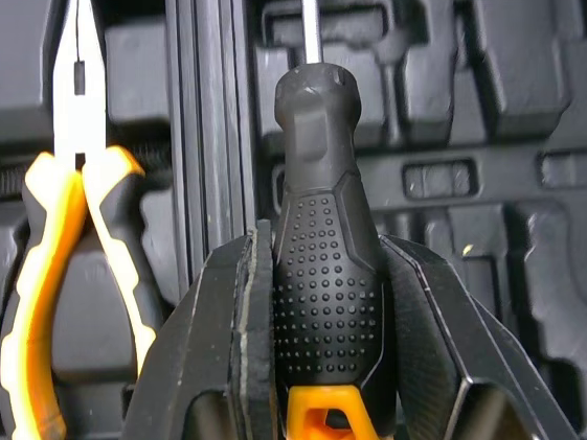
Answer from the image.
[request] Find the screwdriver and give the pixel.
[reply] 321,128
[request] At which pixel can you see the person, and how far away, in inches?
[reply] I don't see the person anywhere in the frame.
